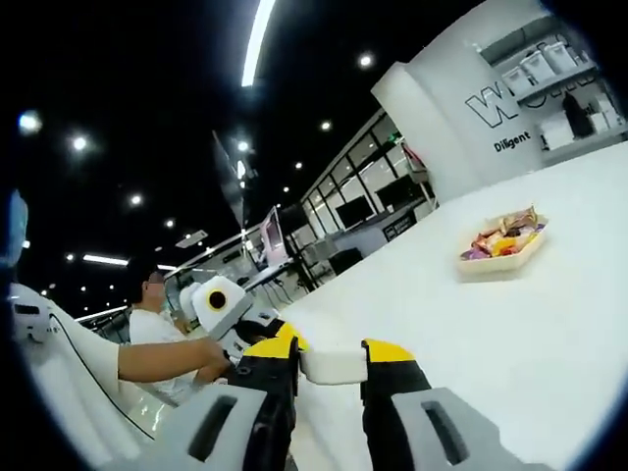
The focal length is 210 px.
How far is it from the surface at <203, 269> over to the surface at <470, 340>?
Answer: About 5.60 metres.
Tell me the distance from the camera to the surface at <420, 102>.
Answer: About 1.96 metres.
So which is further, the surface at <311, 138> or the surface at <469, 153>?
Answer: The surface at <311, 138>.
Please estimate how far the surface at <167, 259> lies from the surface at <420, 102>.
Answer: About 6.33 metres.
depth from camera for the surface at <203, 269>
Answer: About 4.66 metres.
